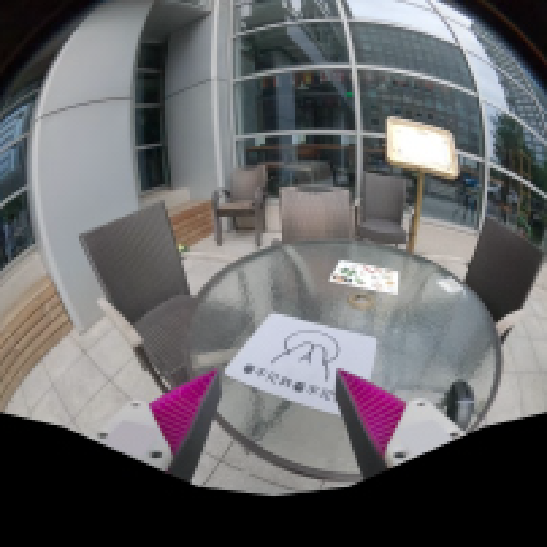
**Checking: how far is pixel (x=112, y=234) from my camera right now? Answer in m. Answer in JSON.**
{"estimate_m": 0.98}

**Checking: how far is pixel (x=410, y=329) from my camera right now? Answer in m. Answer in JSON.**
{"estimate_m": 0.49}

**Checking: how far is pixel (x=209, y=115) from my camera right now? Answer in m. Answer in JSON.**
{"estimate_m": 2.77}

